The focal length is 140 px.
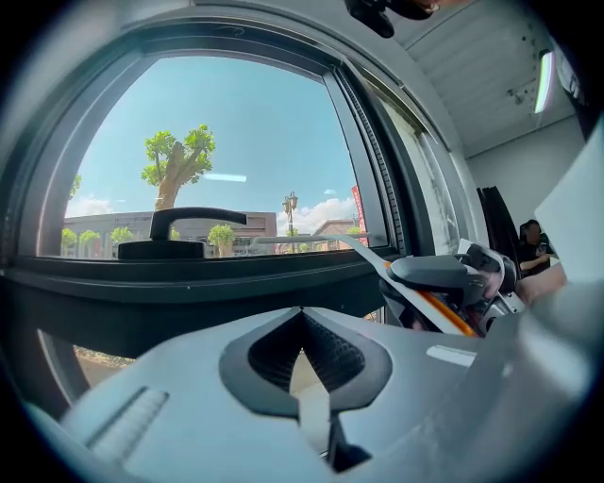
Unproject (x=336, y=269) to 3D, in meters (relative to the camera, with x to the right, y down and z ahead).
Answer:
(0.040, 0.036, 0.159)

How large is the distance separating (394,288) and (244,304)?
13.3 cm

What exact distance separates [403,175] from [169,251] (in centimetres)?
41.7

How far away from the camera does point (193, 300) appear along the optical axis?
0.316 feet

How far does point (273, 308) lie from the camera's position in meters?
0.13

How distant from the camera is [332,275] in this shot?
0.16 metres

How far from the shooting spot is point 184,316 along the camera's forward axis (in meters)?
0.09

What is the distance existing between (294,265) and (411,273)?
111 mm

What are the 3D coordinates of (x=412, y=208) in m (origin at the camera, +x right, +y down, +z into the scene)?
(0.232, -0.061, 0.250)

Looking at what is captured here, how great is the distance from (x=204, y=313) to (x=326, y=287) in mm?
124

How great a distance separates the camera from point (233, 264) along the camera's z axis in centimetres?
12.8

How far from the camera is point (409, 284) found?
0.319 ft

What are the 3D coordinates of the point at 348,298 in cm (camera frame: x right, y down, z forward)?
(6.1, 7.8, 17.1)

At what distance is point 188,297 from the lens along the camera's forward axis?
94mm

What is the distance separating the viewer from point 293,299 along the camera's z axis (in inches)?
5.41

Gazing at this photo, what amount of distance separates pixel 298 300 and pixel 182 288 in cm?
10.8

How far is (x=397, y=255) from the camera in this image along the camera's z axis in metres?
0.24
